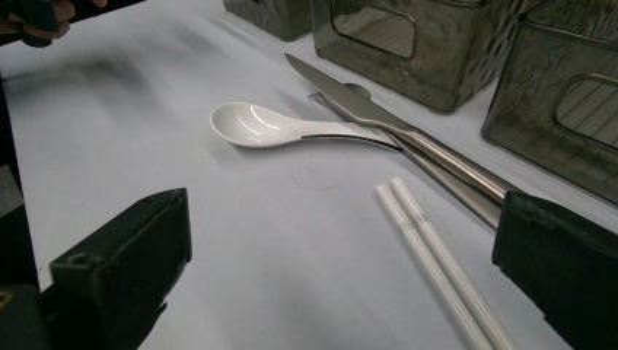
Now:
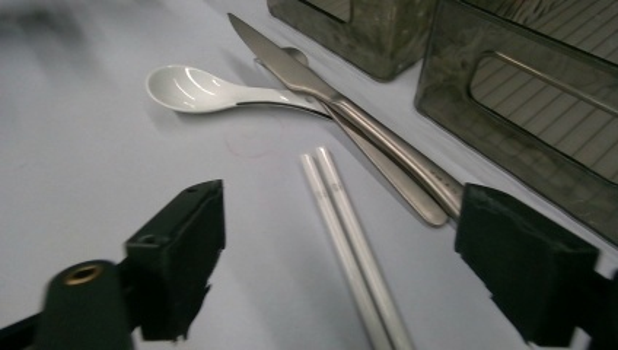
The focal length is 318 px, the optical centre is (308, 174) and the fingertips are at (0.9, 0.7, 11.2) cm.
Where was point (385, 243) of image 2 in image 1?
[486, 276]
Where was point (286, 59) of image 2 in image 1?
[349, 93]
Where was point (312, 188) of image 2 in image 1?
[395, 220]
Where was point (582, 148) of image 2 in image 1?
out of view
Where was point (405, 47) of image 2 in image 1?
[468, 79]
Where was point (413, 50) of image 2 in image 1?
[474, 81]
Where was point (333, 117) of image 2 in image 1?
[403, 148]
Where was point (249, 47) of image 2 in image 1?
[313, 83]
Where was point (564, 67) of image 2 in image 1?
out of view
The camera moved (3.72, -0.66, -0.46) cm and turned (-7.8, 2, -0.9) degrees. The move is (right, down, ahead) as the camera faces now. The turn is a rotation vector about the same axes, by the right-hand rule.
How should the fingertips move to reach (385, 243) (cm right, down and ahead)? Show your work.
Match in image 1: (486, 276)
Lens distortion: small
Corrected for the turn = (486, 276) rotated by (7.8, -2, 0.9) degrees = (465, 231)
Parallax in x = 465 - 385 = 80 px
Pixels from centre = 465 - 308 = 157 px
Depth = (focal length * move right - pixels from centre * move ahead) / parallax = (318 * 3.72 - 157 * (-0.46)) / 80 = (1182.96 - (-72.22)) / 80 = 1255.18 / 80 = 15.7 cm
Right of the camera = (x - centre x) * depth / focal length = (385 - 308) * 15.7 / 318 = 3.8 cm
Down from the camera = (y - centre y) * depth / focal length = (243 - 174) * 15.7 / 318 = 3.4 cm
Offset = (right, down, depth) - fingertips = (3.8, 3.4, 15.7) - (0.9, 0.7, 11.2) = (2.9, 2.7, 4.5) cm
Between the fingers? no
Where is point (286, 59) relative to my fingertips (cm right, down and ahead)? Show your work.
Match in image 1: (349, 93)
Lens distortion: small
Corrected for the turn = (349, 93) rotated by (7.8, -2, 0.9) degrees = (341, 46)
Parallax in x = 341 - 286 = 55 px
Pixels from centre = 341 - 308 = 33 px
Depth = (focal length * move right - pixels from centre * move ahead) / parallax = (318 * 3.72 - 33 * (-0.46)) / 55 = (1182.96 - (-15.18)) / 55 = 1198.14 / 55 = 21.8 cm
Right of the camera = (x - centre x) * depth / focal length = (286 - 308) * 21.8 / 318 = -1.5 cm
Down from the camera = (y - centre y) * depth / focal length = (59 - 174) * 21.8 / 318 = -7.9 cm
Offset = (right, down, depth) - fingertips = (-1.5, -7.9, 21.8) - (0.9, 0.7, 11.2) = (-2.4, -8.6, 10.6) cm
Between the fingers? no
